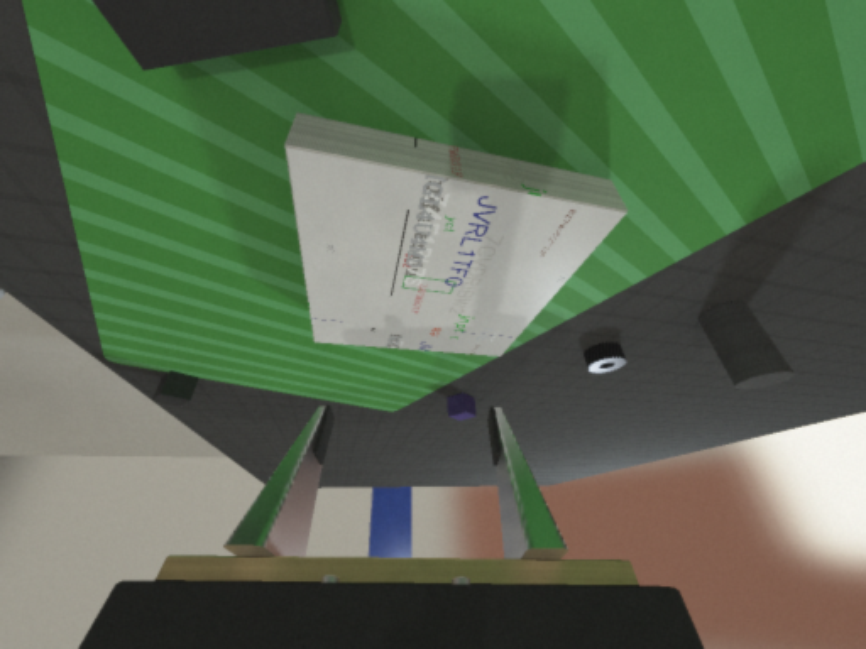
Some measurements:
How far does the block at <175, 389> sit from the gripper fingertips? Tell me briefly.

Something like 0.33 m.

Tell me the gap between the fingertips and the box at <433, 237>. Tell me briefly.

0.09 m from the fingertips.

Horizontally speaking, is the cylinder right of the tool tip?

Yes.

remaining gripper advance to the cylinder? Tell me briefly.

0.11 m ahead.

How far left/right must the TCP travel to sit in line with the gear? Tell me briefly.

For the gear: 0.18 m to the right.

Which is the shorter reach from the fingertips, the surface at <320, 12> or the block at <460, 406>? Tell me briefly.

The surface at <320, 12> is the nearer one.

